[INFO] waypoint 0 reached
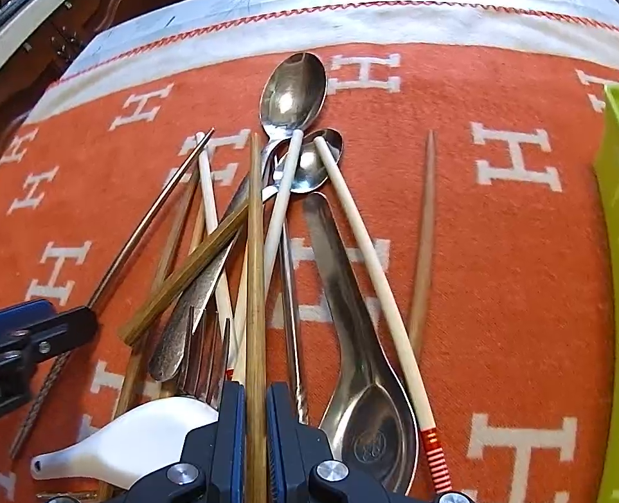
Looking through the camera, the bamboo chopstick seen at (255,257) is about 0.147 metres away.
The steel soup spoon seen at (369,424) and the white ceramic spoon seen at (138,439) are 0.084 metres apart.
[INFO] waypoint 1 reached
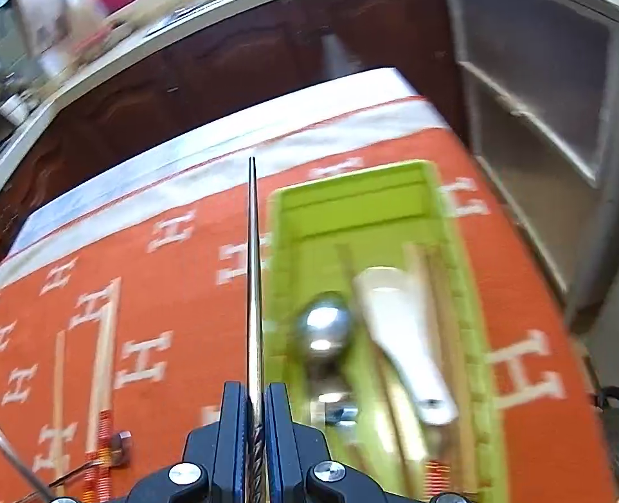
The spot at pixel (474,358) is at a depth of 0.190 metres.
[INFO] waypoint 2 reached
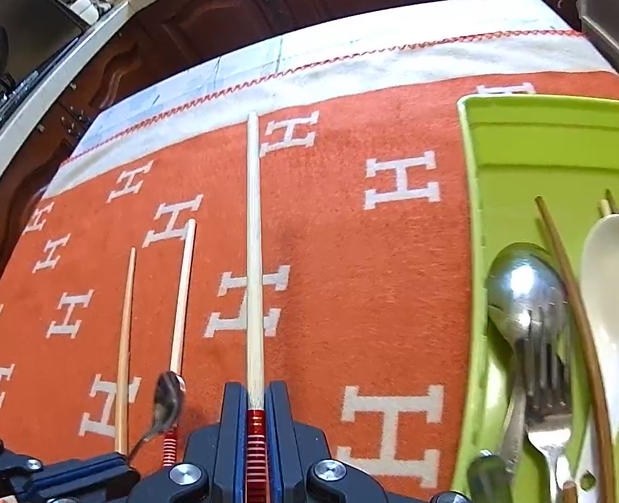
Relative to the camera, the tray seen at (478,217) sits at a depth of 0.150 metres.
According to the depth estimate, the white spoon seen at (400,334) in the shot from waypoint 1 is 0.227 metres from the camera.
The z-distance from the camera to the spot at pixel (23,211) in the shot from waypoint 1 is 0.700 metres.
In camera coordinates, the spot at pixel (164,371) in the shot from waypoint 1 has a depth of 0.275 metres.
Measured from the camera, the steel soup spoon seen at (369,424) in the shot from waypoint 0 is 0.123 metres away.
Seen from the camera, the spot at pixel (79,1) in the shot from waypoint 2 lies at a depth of 0.738 metres.
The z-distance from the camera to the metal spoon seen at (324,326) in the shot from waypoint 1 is 0.249 metres.
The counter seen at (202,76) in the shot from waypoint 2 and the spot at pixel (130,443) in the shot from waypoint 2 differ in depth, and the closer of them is the spot at pixel (130,443) in the shot from waypoint 2.
